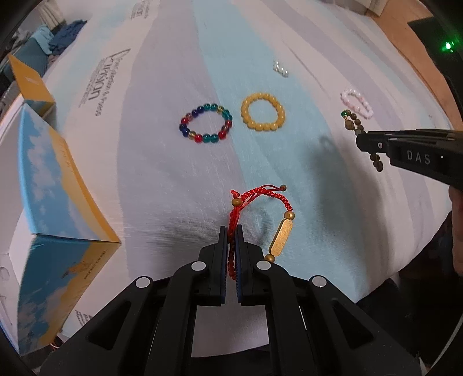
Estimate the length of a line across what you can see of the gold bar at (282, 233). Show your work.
Actual size: about 2.9 cm
Opposite edges: (272, 255), (289, 219)
Size in pixels = sqrt((289 - 272)^2 + (255 - 219)^2) = 40 px
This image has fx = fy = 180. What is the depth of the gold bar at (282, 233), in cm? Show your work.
Distance from the camera = focal length * actual size / size in pixels = 180 * 2.9 / 40 = 13.1 cm
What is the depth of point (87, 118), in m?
0.217
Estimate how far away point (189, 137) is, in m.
0.203
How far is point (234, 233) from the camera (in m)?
0.115
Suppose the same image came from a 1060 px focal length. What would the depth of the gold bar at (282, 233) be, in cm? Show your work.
Distance from the camera = focal length * actual size / size in pixels = 1060 * 2.9 / 40 = 76.8 cm
